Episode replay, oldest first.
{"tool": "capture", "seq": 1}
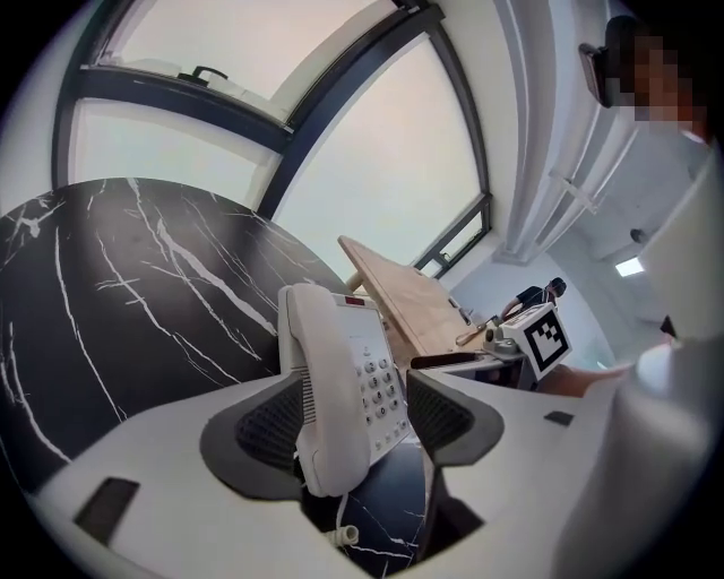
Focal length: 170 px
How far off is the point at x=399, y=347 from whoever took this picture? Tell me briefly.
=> The camera is 385 mm from the point at x=399, y=347.
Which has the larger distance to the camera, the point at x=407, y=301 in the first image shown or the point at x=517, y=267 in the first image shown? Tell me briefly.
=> The farther one is the point at x=517, y=267 in the first image shown.
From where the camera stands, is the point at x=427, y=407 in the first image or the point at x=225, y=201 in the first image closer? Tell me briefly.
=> The nearer one is the point at x=427, y=407 in the first image.
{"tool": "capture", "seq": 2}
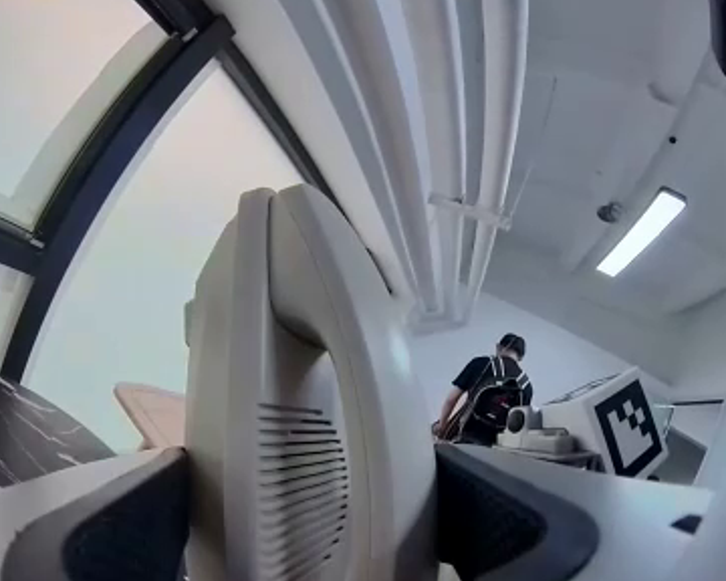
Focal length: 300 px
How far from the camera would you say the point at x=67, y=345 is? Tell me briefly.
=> 717 mm from the camera.
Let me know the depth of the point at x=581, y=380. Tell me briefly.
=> That's 3086 mm.
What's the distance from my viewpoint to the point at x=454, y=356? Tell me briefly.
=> Around 3489 mm.
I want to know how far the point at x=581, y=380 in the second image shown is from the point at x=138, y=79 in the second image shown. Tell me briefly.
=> 4272 mm
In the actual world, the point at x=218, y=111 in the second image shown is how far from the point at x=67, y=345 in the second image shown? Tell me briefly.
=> They're about 975 mm apart.
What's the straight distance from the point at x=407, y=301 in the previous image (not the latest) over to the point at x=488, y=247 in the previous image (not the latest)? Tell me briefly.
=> approx 2373 mm
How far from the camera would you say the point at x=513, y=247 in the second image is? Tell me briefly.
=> Approximately 3804 mm.
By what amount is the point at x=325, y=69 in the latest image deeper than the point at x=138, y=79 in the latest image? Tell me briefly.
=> 227 mm.
